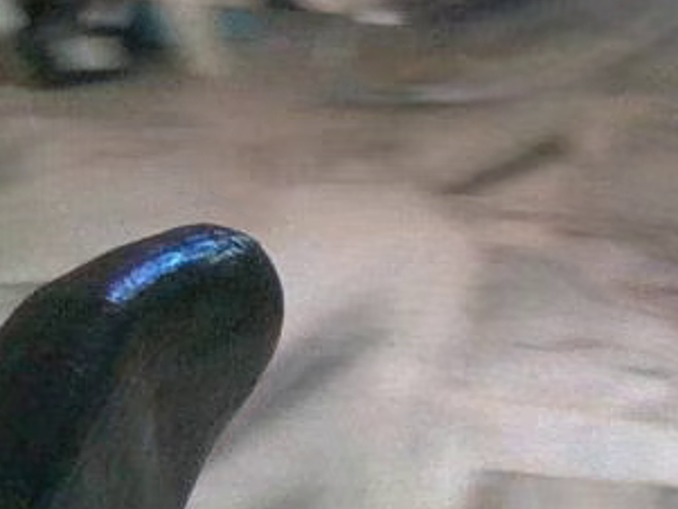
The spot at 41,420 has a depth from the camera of 2.6 inches.
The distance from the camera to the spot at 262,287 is 3.9 inches.
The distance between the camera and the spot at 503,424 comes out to 38.3 inches.
